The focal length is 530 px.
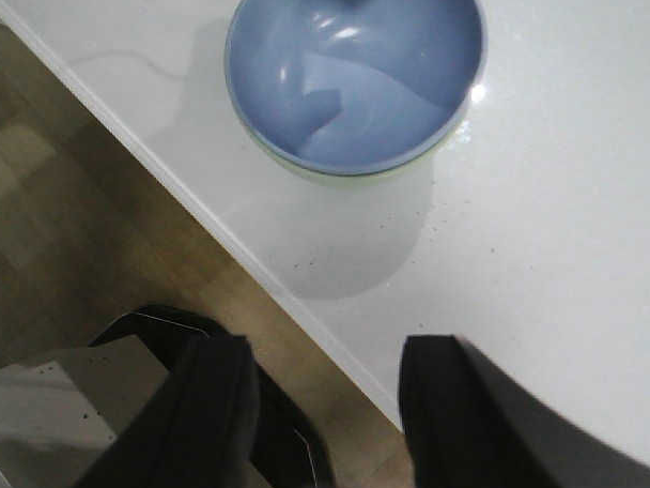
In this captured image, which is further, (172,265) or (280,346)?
(172,265)

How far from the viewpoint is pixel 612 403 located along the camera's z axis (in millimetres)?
290

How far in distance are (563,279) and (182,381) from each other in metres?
0.269

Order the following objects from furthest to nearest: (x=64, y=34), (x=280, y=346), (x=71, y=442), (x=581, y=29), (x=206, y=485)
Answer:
1. (x=280, y=346)
2. (x=71, y=442)
3. (x=64, y=34)
4. (x=581, y=29)
5. (x=206, y=485)

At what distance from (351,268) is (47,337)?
1.099 metres

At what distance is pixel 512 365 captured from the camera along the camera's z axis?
11.72 inches

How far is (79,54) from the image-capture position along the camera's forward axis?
14.57 inches

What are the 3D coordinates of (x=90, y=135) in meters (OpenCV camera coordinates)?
(-0.588, -0.272, 1.312)

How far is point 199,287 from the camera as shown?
119.0 centimetres

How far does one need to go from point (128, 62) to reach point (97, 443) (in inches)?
19.35

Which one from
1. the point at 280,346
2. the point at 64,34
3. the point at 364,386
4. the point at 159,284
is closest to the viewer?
the point at 364,386

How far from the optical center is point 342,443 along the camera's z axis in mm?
1033

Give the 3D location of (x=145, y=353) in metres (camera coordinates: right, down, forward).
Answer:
(-0.315, 0.193, 0.930)

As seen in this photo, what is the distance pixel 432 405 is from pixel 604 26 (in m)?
0.353

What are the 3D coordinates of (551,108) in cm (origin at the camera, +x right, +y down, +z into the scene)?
(14.3, -8.6, 33.7)

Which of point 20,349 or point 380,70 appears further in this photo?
point 20,349

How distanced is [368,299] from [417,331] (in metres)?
0.033

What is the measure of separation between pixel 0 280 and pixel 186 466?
1.369 meters

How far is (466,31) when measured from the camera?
27.8cm

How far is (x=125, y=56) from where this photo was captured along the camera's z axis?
0.367 meters

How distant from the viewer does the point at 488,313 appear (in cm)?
30.6

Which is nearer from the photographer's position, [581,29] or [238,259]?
[238,259]

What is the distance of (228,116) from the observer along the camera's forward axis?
35.0 centimetres
